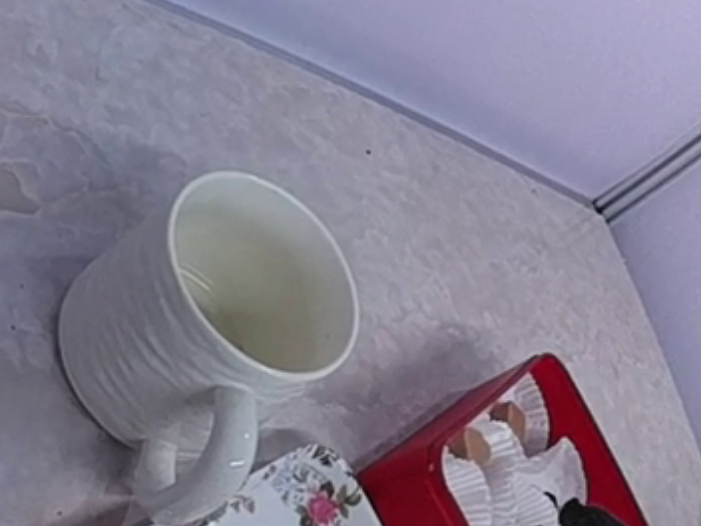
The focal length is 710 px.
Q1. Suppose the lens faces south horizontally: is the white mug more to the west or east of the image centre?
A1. East

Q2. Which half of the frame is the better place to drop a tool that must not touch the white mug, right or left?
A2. Right

